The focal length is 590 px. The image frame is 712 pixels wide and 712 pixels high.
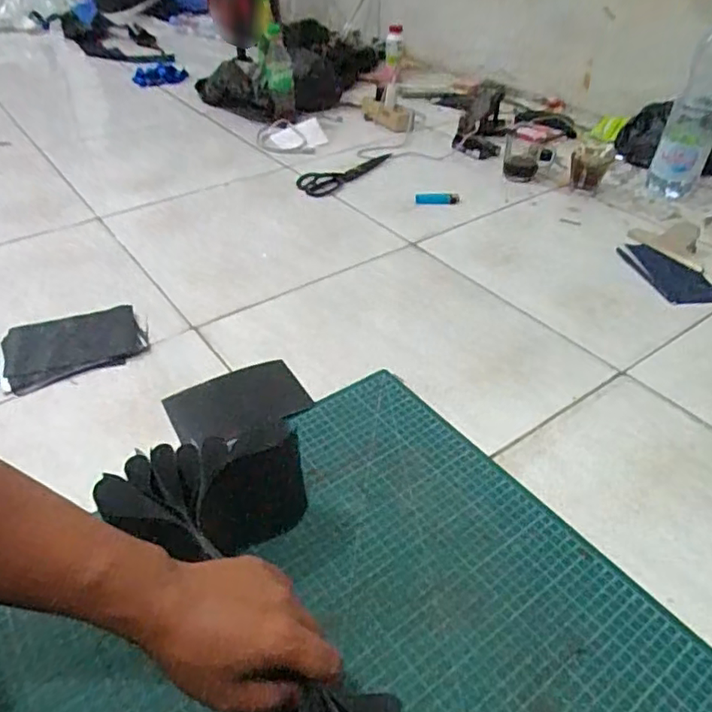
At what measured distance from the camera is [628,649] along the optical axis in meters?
0.496

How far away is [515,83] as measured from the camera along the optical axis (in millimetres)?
1723

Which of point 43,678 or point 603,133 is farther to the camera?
point 603,133

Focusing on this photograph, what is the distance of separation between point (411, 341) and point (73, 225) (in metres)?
0.643

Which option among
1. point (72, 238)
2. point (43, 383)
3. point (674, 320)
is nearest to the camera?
point (43, 383)

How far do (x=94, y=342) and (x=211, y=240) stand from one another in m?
0.304

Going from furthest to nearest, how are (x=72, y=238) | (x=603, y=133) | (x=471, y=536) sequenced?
(x=603, y=133)
(x=72, y=238)
(x=471, y=536)

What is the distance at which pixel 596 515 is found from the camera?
23.72 inches

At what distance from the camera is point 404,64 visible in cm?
180.4

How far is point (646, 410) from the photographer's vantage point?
70.5cm

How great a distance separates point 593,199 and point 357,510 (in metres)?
0.819

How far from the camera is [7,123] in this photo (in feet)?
4.339

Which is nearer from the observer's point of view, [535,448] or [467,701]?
[467,701]

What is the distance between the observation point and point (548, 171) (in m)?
1.230

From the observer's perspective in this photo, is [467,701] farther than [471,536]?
No

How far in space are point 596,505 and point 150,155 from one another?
1115mm

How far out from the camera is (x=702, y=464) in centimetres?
64.6

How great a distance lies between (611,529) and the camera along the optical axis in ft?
1.937

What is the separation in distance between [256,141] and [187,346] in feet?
2.272

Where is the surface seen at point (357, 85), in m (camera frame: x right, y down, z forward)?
(0.003, -0.735, 1.587)

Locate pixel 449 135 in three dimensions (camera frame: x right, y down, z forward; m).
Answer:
(0.215, -0.509, 1.357)

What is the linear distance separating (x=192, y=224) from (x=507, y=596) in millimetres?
797

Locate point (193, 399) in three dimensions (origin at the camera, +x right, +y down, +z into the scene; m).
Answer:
(-0.194, 0.051, 0.702)
